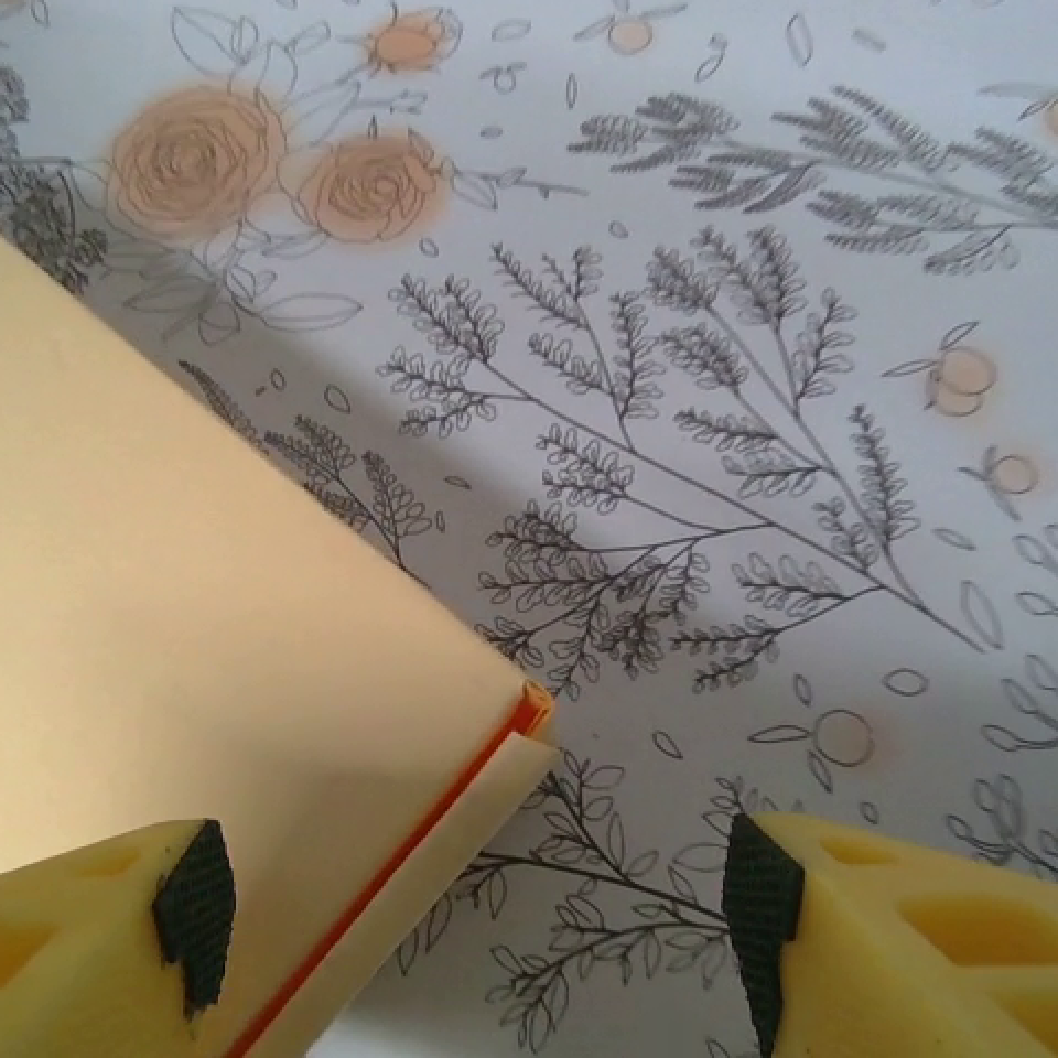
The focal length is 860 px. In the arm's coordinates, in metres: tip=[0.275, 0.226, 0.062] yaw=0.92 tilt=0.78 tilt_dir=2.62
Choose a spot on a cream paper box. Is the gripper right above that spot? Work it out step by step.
Cream paper box: at (58, 622)
Spot straight below the gripper: (515, 846)
Offset right in the image: about -0.053 m
Offset up in the image: about 0.029 m
Image right, in the arm's axes = (cos(yaw), sin(yaw)) = (cos(0.92), sin(0.92)) = (0.606, 0.796)
Image up, in the arm's axes = (-sin(yaw), cos(yaw)) = (-0.796, 0.606)
Move = offset right * image right + offset up * image up = -0.053 * (0.606, 0.796) + 0.029 * (-0.796, 0.606) = (-0.055, -0.025) m
Goal = tip + move = (0.275, 0.226) + (-0.055, -0.025) = (0.220, 0.201) m
Distance to move = sqrt((-0.055)^2 + (-0.025)^2) = 0.060 m
Lined up (within 0.02 m)? 0.060 >= 0.02, so no
